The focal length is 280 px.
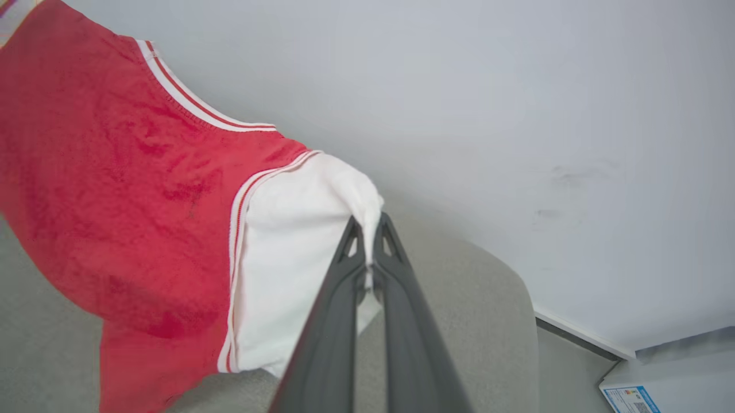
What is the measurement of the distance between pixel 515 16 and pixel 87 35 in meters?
0.47

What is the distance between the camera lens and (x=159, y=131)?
24.4cm

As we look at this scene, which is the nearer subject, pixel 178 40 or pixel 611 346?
pixel 178 40

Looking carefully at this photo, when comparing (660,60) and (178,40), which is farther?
(178,40)

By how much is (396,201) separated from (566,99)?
1.221 ft

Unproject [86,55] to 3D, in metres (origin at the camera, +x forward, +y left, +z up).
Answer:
(0.231, 0.244, 0.129)

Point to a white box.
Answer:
(671, 373)

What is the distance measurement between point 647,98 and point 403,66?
343mm

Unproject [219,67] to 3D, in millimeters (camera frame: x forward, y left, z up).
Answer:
(584, 309, 285)

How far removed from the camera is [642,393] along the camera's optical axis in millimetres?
642

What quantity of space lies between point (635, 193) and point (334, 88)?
1.802 ft

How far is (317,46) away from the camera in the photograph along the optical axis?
18.94 inches

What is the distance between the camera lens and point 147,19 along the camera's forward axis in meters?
0.57

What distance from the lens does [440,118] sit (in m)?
0.49

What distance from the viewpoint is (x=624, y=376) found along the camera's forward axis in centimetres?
72.8

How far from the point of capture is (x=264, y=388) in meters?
0.26

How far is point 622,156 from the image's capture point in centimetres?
41.9

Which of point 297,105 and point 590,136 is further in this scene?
point 297,105
